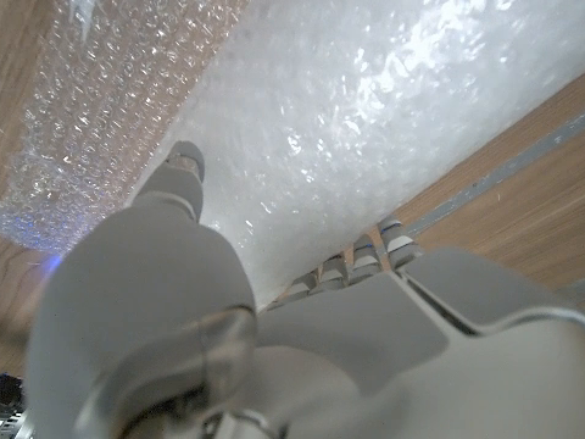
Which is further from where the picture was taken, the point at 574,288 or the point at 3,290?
the point at 574,288

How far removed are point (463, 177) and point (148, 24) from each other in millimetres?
291

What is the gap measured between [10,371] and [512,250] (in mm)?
750

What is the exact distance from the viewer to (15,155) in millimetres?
208

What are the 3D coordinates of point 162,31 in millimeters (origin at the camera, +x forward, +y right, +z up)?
(173, -84, 111)

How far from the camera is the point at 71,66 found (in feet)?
0.583

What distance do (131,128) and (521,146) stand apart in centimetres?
34.1

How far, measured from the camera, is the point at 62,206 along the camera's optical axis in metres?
0.240

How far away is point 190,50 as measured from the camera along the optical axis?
181mm

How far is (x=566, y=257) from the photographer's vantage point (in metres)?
0.369

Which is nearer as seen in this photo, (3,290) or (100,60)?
(100,60)

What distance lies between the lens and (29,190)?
0.747ft

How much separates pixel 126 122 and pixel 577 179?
42.9cm

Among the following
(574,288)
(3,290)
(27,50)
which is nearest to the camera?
(27,50)

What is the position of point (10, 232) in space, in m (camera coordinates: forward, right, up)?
(0.251, -0.277, -0.012)

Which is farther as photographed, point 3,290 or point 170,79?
point 3,290

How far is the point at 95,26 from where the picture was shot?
16.7 cm

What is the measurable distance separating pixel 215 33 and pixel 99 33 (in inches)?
2.88

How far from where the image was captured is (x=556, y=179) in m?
0.292

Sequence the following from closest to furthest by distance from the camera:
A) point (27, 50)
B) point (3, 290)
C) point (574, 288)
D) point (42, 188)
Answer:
point (27, 50), point (42, 188), point (3, 290), point (574, 288)

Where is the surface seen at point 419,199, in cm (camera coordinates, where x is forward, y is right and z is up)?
(28.8, 13.1, 1.9)

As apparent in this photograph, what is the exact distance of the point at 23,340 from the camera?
36.1 cm

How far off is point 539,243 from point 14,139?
544 millimetres
